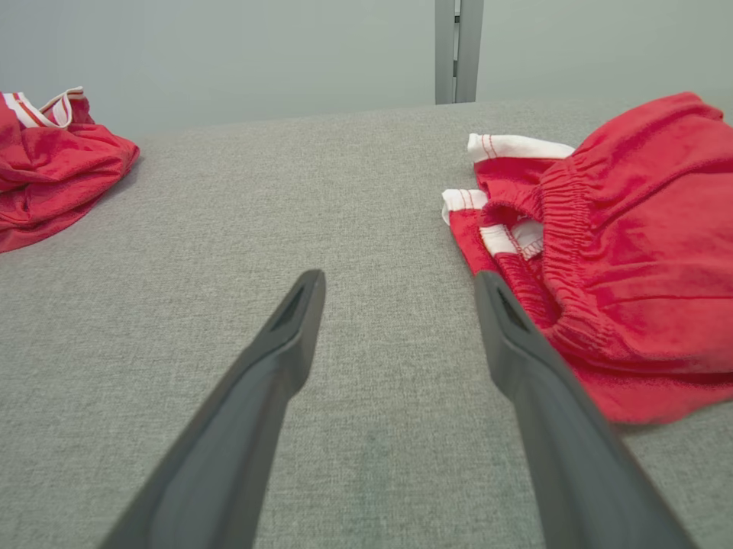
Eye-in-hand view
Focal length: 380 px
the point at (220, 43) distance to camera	0.587 m
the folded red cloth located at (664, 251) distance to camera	0.140 m
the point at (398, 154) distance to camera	0.292 m
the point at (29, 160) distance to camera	0.265 m
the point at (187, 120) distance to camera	0.668 m
